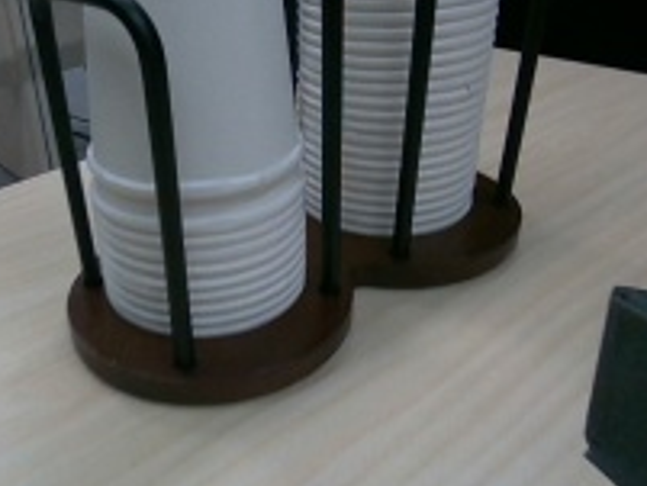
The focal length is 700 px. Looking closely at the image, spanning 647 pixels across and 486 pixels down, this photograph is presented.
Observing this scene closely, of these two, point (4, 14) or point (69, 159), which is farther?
point (4, 14)

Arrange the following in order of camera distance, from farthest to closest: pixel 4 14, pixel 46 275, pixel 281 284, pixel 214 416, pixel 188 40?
pixel 4 14
pixel 46 275
pixel 281 284
pixel 214 416
pixel 188 40

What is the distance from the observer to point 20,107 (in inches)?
64.08

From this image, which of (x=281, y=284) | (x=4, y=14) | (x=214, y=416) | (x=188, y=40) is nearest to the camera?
(x=188, y=40)

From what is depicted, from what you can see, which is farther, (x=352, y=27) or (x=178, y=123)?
(x=352, y=27)

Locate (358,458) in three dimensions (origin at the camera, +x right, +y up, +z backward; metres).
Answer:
(0.010, -0.063, -0.206)

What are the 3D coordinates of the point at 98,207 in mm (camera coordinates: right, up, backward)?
(-75, 12, -224)

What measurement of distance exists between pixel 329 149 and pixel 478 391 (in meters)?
0.091

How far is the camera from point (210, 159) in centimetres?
20.4

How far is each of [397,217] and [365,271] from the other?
0.024 metres

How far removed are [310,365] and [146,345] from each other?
0.055m

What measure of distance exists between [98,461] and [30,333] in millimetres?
74

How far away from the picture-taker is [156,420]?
0.215 meters

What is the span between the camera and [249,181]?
0.212 meters

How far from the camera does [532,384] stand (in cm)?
23.8

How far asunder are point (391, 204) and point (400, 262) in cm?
2.4

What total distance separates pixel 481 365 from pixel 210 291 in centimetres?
9.4

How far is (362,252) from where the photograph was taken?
0.925 ft

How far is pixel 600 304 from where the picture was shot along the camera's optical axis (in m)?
0.278

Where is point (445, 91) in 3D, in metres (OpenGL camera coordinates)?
(0.043, 0.055, -0.267)

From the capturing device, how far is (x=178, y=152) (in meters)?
0.200

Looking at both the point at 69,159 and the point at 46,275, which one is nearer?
the point at 69,159

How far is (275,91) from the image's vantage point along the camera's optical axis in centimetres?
21.4
